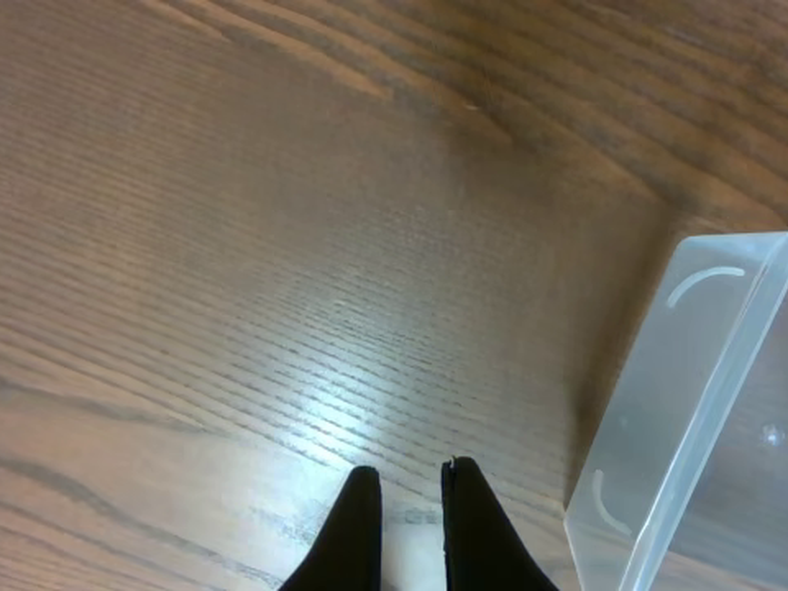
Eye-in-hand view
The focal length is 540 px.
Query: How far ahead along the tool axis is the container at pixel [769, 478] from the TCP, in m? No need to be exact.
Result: 0.13 m
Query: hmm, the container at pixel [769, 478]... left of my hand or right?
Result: right
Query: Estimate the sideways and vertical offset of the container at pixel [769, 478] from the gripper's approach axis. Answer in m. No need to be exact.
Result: right by 0.17 m / down by 0.13 m
